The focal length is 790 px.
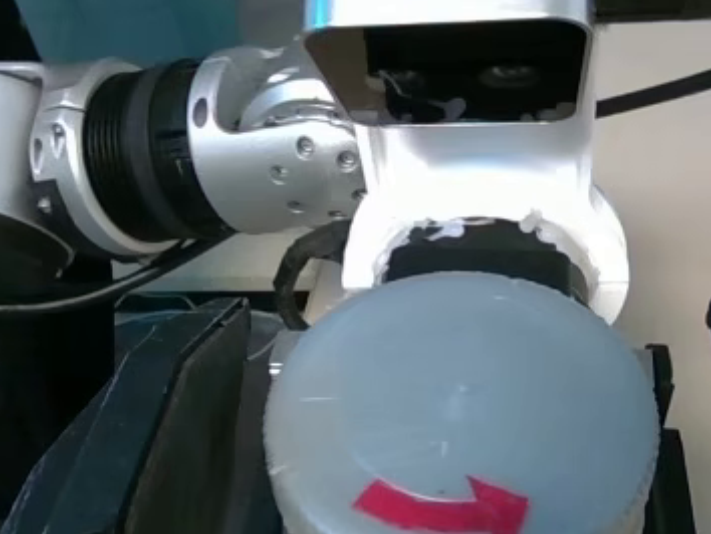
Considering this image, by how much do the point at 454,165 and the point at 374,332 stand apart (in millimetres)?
73

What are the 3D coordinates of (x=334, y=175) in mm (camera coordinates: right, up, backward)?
(-6, 26, -224)

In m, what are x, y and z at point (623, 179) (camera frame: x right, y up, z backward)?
(0.162, 0.053, -0.468)

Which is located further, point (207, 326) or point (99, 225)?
point (99, 225)

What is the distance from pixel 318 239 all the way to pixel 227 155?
37 millimetres

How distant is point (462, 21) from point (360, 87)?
27mm

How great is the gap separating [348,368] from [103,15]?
1471 mm

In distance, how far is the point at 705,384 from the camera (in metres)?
0.337

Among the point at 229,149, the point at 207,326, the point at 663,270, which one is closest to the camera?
the point at 207,326

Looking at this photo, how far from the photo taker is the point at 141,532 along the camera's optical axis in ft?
0.268

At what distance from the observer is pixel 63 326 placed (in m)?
0.946

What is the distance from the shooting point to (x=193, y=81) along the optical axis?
0.775ft

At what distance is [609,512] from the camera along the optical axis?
0.087 m

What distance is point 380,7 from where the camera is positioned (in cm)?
12.8

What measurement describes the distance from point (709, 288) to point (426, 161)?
0.267m

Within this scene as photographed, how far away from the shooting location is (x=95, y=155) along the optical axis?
0.249 m

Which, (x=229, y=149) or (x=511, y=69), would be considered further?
(x=229, y=149)

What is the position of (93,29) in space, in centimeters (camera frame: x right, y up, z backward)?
(-46.7, 42.5, -145.3)

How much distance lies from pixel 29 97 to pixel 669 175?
355 mm

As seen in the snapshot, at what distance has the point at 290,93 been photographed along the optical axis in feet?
0.738

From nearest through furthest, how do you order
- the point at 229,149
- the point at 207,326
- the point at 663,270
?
the point at 207,326
the point at 229,149
the point at 663,270

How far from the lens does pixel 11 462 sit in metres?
0.970

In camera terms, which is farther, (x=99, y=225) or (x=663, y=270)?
(x=663, y=270)
